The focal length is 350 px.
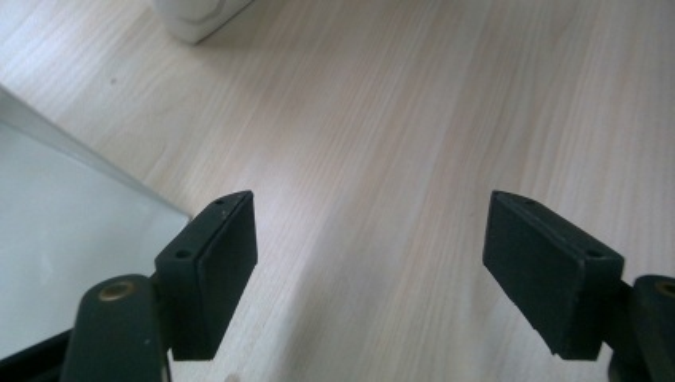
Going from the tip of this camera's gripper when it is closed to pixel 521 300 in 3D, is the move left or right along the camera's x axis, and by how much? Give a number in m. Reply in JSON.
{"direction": "right", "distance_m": 0.035}

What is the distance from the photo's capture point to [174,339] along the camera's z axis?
2.72 inches

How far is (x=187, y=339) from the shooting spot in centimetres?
6.9

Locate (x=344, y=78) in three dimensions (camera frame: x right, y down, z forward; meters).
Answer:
(0.004, -0.060, 0.184)

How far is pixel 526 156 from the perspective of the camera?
16.6 centimetres

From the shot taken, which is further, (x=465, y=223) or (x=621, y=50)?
(x=621, y=50)

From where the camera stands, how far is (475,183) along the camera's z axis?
16.1cm

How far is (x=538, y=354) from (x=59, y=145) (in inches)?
9.28

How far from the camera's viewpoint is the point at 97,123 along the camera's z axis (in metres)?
0.175

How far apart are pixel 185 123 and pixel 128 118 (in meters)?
0.030

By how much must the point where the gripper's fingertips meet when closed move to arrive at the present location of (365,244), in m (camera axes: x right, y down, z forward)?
(0.002, 0.016, 0.038)

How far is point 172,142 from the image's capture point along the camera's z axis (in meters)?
0.171

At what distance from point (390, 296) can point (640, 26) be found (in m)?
0.211

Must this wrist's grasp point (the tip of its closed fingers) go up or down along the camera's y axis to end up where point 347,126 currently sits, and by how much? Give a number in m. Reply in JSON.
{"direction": "up", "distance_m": 0.040}

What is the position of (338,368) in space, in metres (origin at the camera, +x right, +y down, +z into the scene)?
(0.000, 0.069, 0.133)

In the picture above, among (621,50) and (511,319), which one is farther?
(621,50)

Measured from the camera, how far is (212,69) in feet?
0.614

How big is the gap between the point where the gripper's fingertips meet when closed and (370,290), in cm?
4.6

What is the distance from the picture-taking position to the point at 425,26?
197 mm

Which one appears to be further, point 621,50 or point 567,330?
point 621,50

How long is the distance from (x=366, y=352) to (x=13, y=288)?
0.493 ft

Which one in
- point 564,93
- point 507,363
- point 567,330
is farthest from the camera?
point 564,93

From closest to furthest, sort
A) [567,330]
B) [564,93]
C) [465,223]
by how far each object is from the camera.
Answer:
[567,330] → [465,223] → [564,93]

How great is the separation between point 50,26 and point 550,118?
280 millimetres

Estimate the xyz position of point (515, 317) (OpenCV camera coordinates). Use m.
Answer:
(0.072, 0.051, 0.139)

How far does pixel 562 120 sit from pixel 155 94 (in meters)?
0.211

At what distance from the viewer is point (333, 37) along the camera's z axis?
0.639ft
